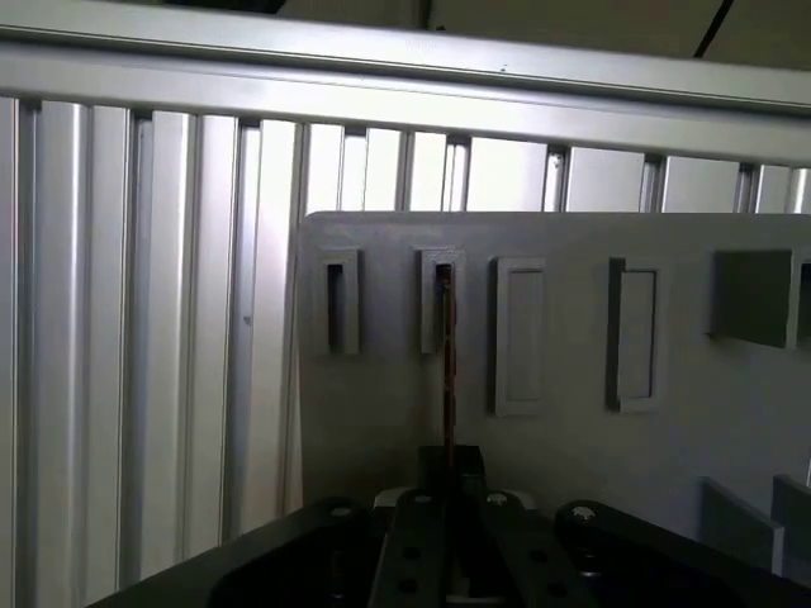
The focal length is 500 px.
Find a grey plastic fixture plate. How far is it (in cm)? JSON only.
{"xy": [578, 411], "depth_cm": 19.5}
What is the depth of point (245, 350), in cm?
19.5
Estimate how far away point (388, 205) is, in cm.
19.2
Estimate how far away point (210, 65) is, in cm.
18.7
